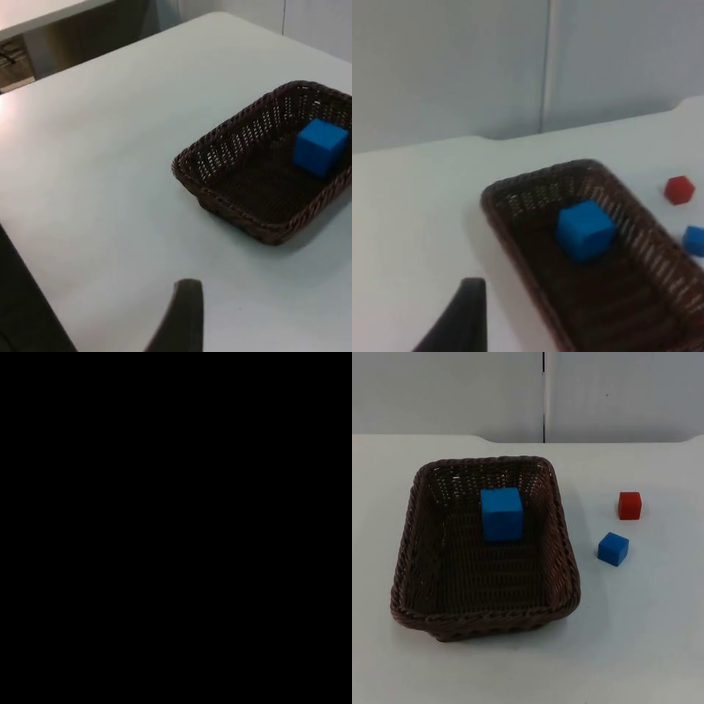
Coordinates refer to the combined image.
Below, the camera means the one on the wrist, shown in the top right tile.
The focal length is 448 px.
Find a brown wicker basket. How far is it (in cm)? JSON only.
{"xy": [540, 189], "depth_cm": 62.0}
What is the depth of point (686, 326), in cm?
51.3
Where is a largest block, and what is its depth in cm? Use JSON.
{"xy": [584, 230], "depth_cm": 54.6}
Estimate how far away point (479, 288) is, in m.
0.14
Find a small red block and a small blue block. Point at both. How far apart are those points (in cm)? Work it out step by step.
Small red block: at (679, 189), depth ≈ 65.6 cm
Small blue block: at (697, 241), depth ≈ 58.5 cm
Gap across the image ≈ 6.7 cm
Depth gap = 65.6 - 58.5 = 7.1 cm
Distance = sqrt(gap across the image^2 + depth gap^2) = sqrt(6.7^2 + 7.1^2) = 9.8 cm
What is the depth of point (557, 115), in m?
0.82
